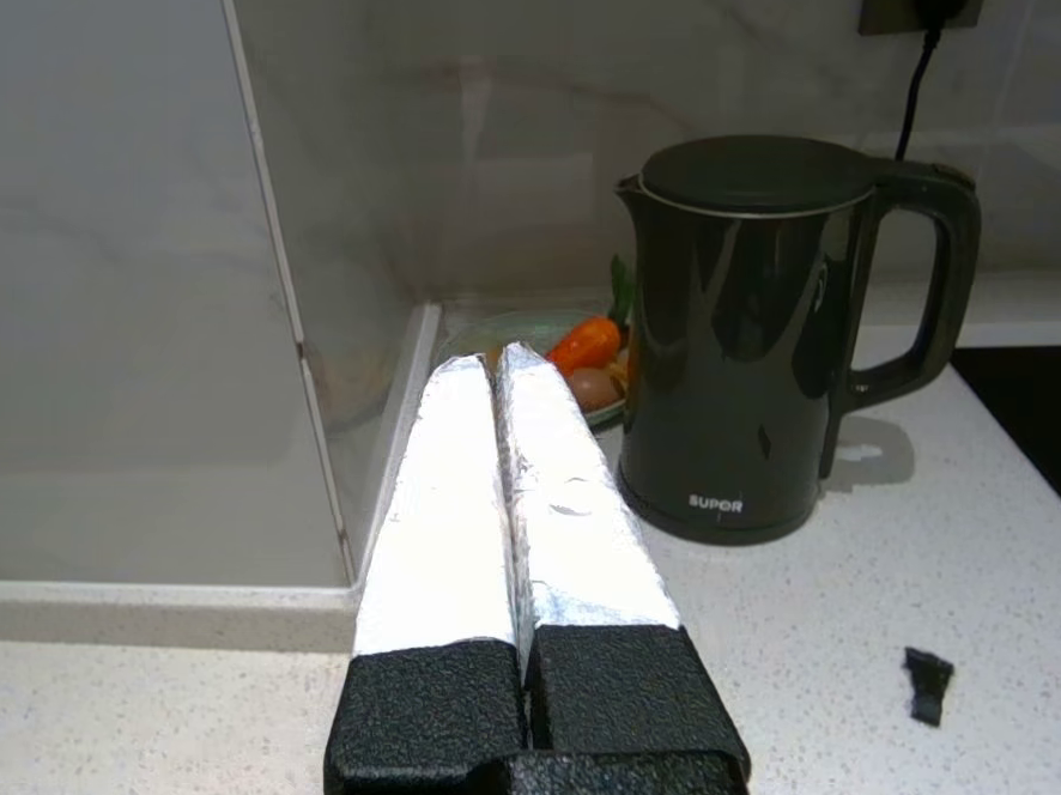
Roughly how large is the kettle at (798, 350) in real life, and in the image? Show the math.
Actual size ≈ 25.2 cm
Opposite edges: (797, 137), (800, 524)
Apparent size = √((800 − 797)² + (524 − 137)²) = 387 px
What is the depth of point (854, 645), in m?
0.457
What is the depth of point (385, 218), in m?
0.583
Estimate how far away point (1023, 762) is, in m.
0.391
